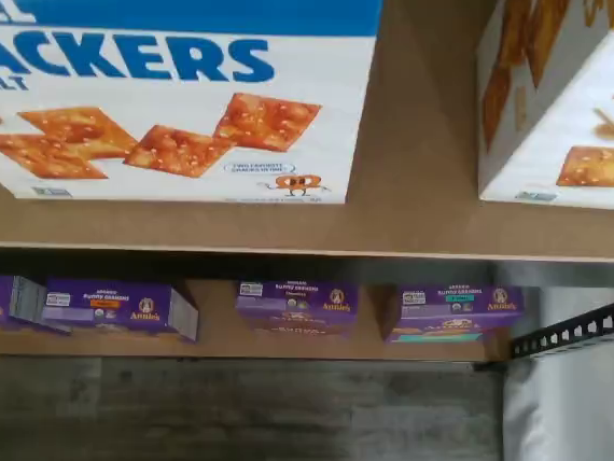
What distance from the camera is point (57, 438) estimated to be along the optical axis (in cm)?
94.6

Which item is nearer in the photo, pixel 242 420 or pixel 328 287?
pixel 328 287

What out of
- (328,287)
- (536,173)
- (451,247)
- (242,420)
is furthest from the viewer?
(242,420)

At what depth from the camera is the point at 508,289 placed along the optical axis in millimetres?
723

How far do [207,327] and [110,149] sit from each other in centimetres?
71.7

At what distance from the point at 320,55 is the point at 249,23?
0.069 feet

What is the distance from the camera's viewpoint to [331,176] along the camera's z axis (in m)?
0.248

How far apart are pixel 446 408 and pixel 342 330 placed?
24.4 cm

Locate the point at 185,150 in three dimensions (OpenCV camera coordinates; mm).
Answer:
(-41, -27, 223)

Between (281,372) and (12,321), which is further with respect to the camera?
(281,372)

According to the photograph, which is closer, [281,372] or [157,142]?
[157,142]

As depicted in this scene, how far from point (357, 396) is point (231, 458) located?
0.202 meters

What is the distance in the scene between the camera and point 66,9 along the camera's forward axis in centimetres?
14.9

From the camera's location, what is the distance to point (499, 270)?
0.974ft

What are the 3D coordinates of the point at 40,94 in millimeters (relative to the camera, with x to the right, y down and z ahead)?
(-75, -38, 187)

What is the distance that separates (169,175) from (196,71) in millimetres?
80

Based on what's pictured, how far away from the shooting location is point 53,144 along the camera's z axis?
22.2 cm

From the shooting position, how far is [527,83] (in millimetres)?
218

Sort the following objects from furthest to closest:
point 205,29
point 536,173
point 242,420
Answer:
1. point 242,420
2. point 536,173
3. point 205,29

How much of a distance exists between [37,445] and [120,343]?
201 millimetres

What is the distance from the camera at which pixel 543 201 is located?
0.276 meters

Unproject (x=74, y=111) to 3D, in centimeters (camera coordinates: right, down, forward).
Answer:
(-6.9, -3.5, 19.6)

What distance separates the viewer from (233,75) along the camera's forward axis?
0.572 ft
